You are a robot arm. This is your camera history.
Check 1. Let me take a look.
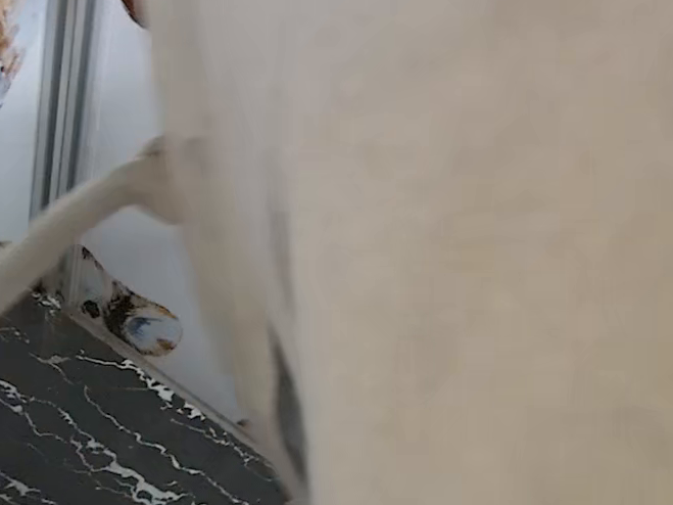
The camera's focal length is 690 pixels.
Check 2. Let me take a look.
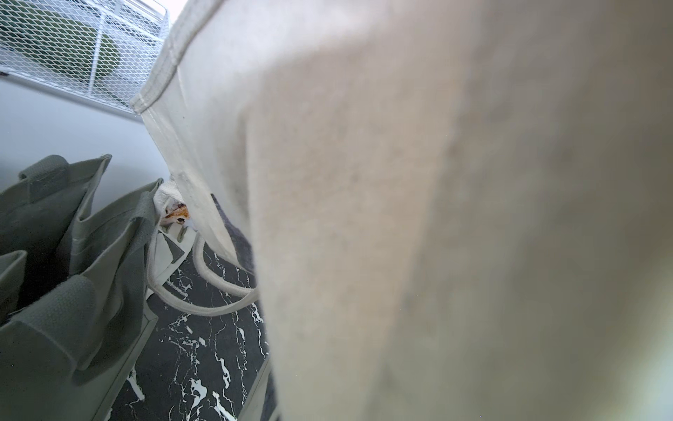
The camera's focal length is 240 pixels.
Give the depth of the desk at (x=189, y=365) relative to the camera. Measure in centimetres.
Around 43.8 cm.
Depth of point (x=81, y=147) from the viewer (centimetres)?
Around 40.9 cm.
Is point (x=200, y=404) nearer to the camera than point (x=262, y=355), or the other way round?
Point (x=200, y=404).
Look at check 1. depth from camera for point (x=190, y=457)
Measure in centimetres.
Around 62.1 cm.
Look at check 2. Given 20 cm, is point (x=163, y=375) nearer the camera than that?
No.
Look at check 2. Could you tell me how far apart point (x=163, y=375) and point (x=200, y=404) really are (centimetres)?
Around 8.0 cm.
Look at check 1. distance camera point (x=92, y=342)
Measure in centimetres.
Around 70.0 cm.
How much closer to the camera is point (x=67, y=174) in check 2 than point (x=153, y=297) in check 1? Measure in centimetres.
46.4 cm.
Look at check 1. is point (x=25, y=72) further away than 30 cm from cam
Yes.
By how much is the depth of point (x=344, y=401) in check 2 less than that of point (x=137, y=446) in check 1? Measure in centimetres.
55.4 cm.
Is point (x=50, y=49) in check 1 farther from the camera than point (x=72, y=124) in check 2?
Yes.
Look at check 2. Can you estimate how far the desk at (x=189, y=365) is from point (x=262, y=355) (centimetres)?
Around 15.1 cm.
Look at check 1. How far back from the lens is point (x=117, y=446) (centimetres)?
Around 60.8 cm.
